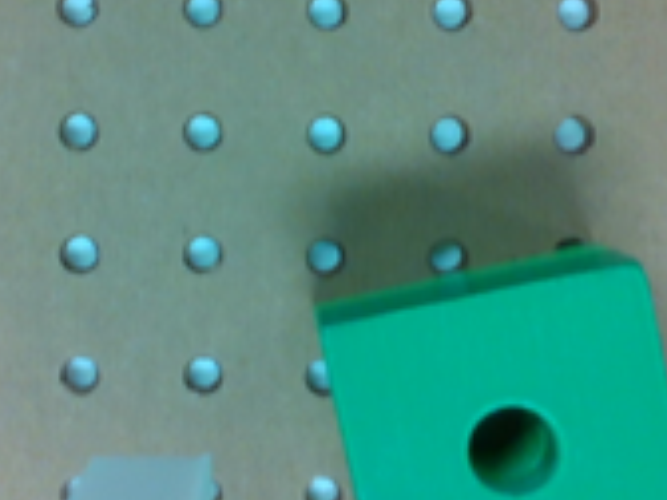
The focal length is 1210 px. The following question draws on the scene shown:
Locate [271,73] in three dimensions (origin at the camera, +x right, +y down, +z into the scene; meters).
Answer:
(-0.012, -0.036, 0.245)

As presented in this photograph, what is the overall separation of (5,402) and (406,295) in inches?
3.37

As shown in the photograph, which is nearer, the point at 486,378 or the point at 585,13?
the point at 486,378

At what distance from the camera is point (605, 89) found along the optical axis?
250 millimetres

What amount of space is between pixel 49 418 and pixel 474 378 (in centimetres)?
8.9

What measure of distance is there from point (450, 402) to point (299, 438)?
0.043m

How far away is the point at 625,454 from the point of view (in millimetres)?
227

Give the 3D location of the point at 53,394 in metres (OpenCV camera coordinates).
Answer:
(-0.058, 0.030, 0.251)

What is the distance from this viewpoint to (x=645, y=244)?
10.05 inches

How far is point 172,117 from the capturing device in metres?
0.245

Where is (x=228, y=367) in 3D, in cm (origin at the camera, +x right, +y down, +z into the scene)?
(-2.2, 2.4, 25.2)

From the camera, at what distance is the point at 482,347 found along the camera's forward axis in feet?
0.735

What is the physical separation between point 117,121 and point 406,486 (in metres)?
0.091

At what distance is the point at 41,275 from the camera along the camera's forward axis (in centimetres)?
24.7

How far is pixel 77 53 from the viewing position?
0.242 meters

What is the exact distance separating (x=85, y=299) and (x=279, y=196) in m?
0.045

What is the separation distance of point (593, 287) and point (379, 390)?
0.141 feet

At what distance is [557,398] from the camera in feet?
0.740

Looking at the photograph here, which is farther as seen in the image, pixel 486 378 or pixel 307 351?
pixel 307 351

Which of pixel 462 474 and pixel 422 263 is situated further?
pixel 422 263

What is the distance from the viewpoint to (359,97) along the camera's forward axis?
0.247 meters
